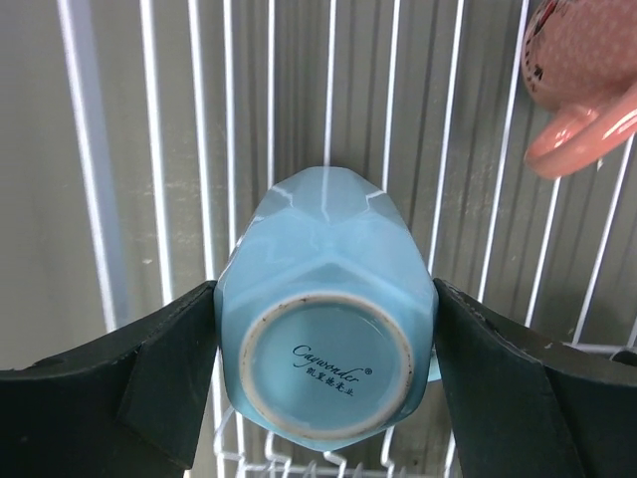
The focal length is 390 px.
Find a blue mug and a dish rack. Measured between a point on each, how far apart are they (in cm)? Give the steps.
Blue mug: at (325, 298), depth ≈ 9.9 cm
Dish rack: at (237, 128), depth ≈ 21.9 cm
Offset across the image ≈ 9.2 cm
Depth offset = 21.9 - 9.9 = 12.0 cm
Total distance = √(offset across the image² + depth offset²) = √(9.2² + 12.0²) = 15.1 cm
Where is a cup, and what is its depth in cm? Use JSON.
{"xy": [580, 42], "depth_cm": 14.0}
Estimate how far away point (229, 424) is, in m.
0.283
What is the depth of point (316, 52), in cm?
20.5
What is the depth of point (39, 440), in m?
0.058
